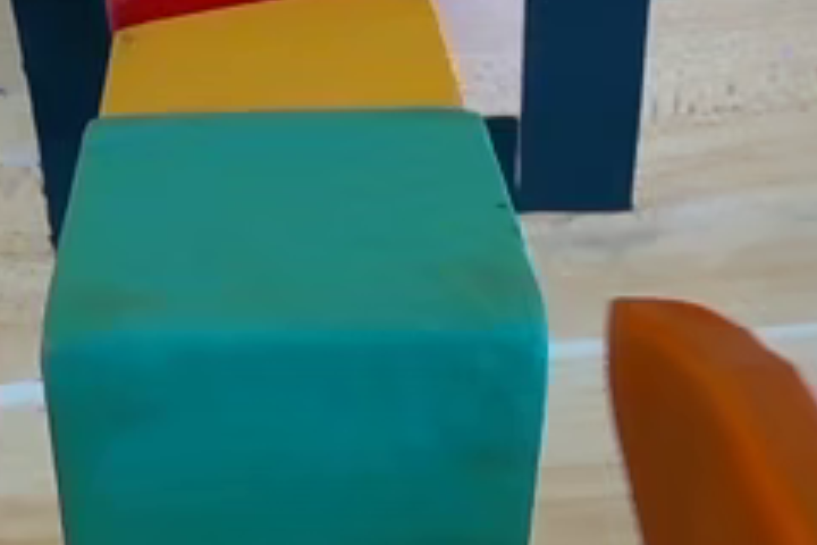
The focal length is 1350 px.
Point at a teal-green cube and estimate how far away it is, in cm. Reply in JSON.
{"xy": [294, 359], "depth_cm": 10.8}
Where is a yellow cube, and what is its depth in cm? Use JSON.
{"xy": [362, 45], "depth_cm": 15.1}
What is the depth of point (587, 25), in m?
0.216
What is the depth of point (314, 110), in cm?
13.4
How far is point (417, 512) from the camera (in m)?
0.115
